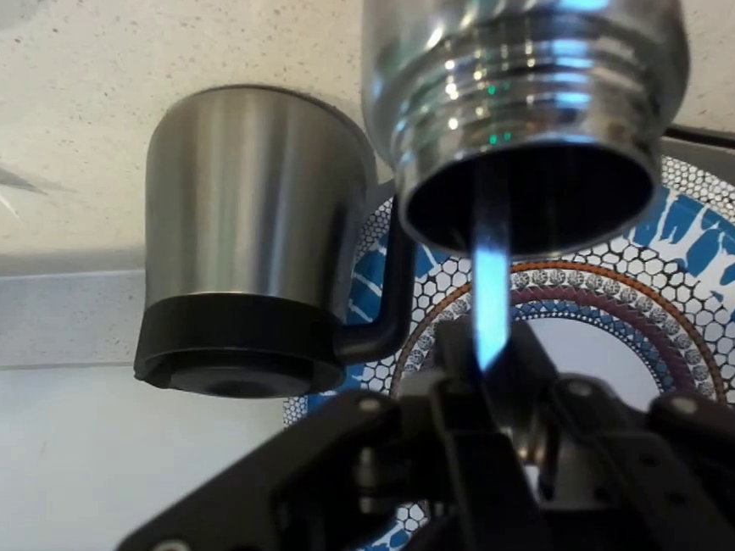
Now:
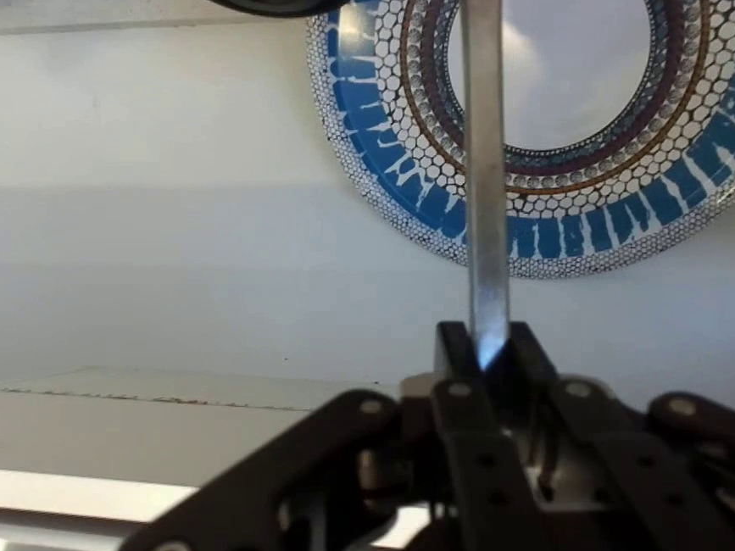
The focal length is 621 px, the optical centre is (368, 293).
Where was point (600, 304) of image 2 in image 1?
out of view
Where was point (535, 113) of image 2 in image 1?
hidden
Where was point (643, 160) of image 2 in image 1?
hidden
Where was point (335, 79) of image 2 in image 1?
hidden
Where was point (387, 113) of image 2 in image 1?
hidden
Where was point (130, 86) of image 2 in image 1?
[86, 429]
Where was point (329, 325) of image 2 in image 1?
out of view
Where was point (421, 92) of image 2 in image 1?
hidden
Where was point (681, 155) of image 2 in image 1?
hidden
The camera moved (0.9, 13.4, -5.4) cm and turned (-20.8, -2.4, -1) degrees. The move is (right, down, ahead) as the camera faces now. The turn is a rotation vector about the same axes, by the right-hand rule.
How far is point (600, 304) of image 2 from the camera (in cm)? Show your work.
In image 1: out of view, so can't triangulate
Estimated depth ≈ 61.9 cm
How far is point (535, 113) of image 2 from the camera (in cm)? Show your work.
In image 1: hidden, so can't triangulate
Estimated depth ≈ 56.5 cm
